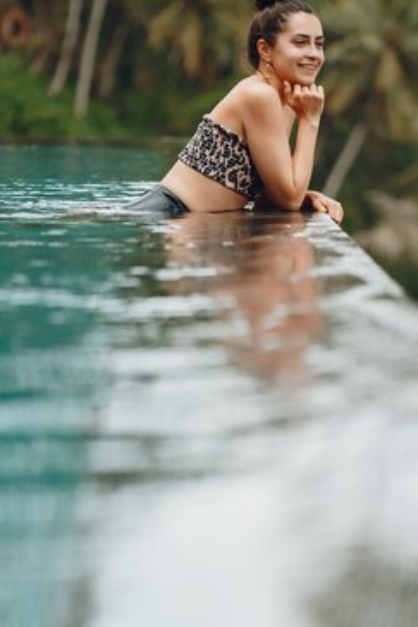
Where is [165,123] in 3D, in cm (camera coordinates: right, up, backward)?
(-90, 401, -3002)

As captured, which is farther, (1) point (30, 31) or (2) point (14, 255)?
(1) point (30, 31)

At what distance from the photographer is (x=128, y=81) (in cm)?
3091

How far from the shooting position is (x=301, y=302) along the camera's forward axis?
84.9 inches

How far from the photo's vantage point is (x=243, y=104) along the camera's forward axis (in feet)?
13.8

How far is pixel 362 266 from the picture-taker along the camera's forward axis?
8.68ft

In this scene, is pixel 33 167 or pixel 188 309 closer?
pixel 188 309

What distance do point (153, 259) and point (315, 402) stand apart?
136 cm

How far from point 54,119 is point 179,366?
25123 mm

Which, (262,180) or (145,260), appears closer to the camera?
(145,260)

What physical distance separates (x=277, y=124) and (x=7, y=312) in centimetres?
218

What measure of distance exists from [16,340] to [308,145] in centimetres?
240

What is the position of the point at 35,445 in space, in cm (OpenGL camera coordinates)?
(-17, -13, -136)

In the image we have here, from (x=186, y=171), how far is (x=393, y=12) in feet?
91.9

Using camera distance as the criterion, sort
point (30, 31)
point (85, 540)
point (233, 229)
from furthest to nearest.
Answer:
point (30, 31) > point (233, 229) > point (85, 540)

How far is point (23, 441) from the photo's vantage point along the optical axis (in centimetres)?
137

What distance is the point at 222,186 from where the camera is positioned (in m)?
4.34

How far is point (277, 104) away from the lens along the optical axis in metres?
4.15

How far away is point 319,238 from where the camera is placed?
3227mm

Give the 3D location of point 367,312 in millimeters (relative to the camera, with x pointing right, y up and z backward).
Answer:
(232, 1, -2060)

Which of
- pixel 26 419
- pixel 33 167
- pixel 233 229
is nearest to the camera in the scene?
pixel 26 419

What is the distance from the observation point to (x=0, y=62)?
90.5 feet

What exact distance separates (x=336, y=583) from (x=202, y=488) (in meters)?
0.23
